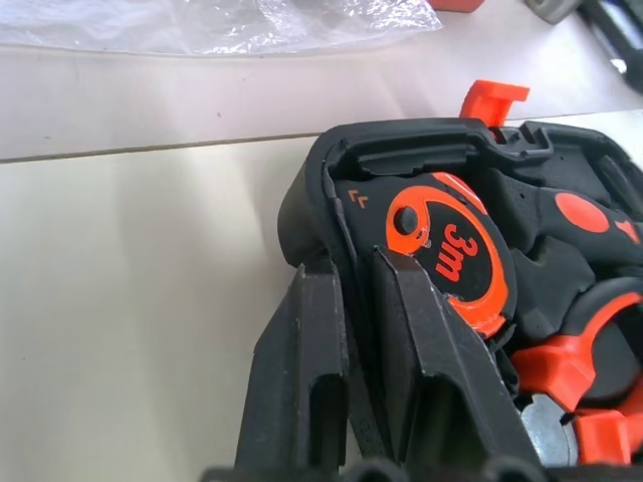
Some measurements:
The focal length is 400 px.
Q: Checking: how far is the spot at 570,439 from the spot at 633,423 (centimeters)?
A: 3.1 cm.
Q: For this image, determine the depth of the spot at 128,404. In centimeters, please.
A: 9.1 cm.
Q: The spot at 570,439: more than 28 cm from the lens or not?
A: No.
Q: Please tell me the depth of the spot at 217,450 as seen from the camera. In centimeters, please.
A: 9.5 cm.
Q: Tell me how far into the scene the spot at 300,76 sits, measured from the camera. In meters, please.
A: 0.174 m.
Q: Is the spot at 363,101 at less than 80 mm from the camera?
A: No.
